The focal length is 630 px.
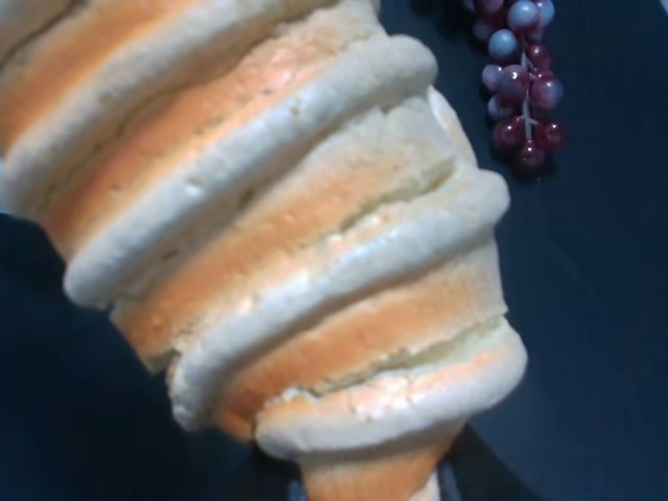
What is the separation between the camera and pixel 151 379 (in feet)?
1.109

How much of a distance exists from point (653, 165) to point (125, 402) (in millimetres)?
367

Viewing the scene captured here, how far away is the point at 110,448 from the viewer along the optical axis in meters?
0.328

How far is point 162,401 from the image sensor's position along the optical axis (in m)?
0.338

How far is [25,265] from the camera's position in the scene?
336 mm

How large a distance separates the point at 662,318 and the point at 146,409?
322 mm

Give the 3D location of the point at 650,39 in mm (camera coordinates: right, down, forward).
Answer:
(226, -153, 449)

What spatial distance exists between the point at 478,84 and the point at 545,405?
0.677 ft

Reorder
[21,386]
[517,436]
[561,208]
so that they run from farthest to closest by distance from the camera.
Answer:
[561,208]
[517,436]
[21,386]

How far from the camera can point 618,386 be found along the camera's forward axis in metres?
0.394

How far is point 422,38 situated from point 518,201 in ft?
0.401

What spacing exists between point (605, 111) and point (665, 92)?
5.2cm

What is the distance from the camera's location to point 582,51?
1.425 ft

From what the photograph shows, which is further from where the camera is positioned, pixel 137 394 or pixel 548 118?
pixel 548 118

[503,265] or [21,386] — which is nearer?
[21,386]

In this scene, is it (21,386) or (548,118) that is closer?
(21,386)

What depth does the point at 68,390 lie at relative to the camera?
32.9cm

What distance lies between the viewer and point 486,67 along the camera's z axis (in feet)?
1.310

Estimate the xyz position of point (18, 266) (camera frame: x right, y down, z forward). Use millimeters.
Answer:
(-165, 6, 335)

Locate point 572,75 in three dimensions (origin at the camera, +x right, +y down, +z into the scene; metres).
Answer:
(0.163, -0.121, 0.429)

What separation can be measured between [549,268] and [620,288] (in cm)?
5.0

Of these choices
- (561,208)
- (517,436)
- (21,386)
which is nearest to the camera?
(21,386)

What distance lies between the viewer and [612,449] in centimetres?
38.6
